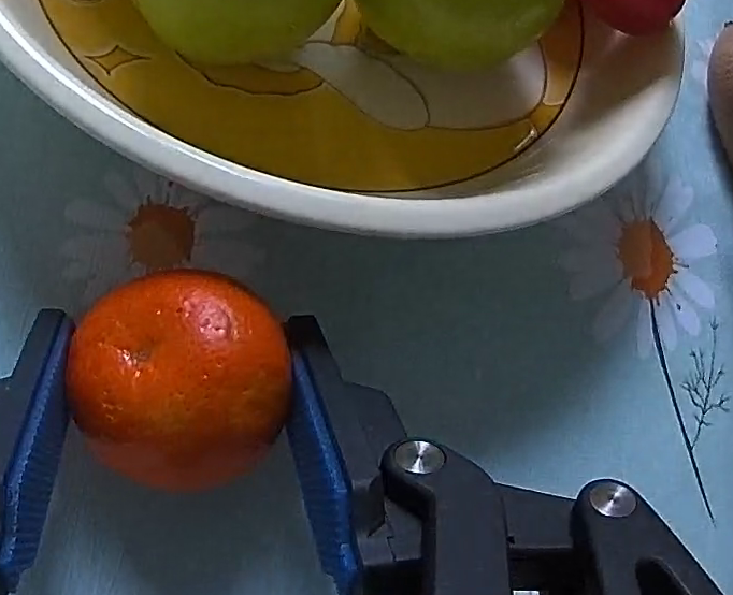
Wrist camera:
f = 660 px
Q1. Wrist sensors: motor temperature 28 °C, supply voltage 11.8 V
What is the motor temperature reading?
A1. 28 °C

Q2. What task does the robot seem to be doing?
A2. picking up or placing fruit

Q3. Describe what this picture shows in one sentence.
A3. A robot gripper with blue-lined fingers holds an orange citrus fruit above a light blue floral surface, near a white-rimmed dish with green and red items in it.

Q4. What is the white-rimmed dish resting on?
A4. a light blue surface with a daisy pattern

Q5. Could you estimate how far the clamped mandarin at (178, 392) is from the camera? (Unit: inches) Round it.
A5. 4 in

